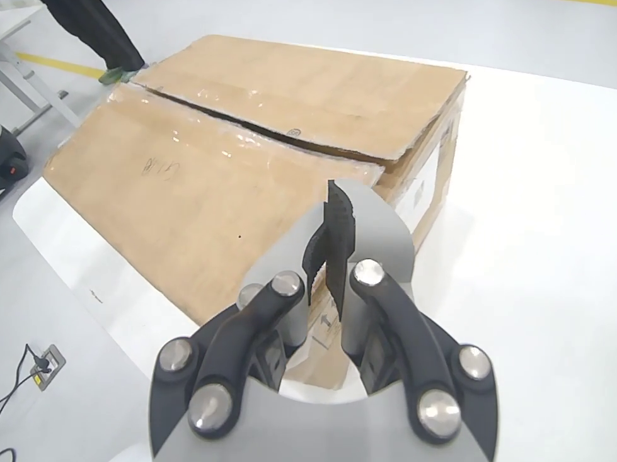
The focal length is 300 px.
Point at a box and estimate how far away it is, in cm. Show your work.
Pixel: (201, 160)
Opposite edges: (88, 222), (463, 86)
Apparent span = sqrt((463 - 88)^2 + (222 - 86)^2) = 399 px
Actual span: about 29.5 cm
Depth = focal length * actual span / apparent span = 300 * 29.5 / 399 = 22.2 cm
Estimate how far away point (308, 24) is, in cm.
194.4
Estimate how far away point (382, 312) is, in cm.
7.8
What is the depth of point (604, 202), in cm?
30.7
